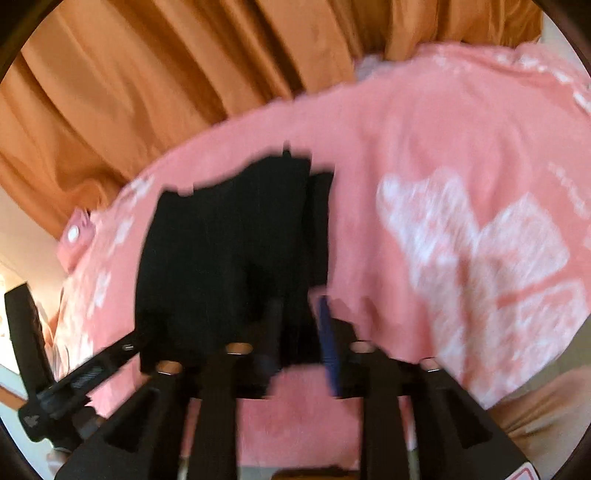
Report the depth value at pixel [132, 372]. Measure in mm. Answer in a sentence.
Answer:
The range from the camera to pixel [132, 372] is 201 mm.
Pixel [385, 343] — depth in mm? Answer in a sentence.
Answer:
From the lens, pixel [385, 343] is about 136 mm away.
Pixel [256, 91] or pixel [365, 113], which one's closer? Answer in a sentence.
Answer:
Measured from the camera, the closer of pixel [365, 113] and pixel [256, 91] is pixel [365, 113].
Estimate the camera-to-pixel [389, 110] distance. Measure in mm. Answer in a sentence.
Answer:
In this image, the depth of pixel [389, 110] is roughly 278 mm.
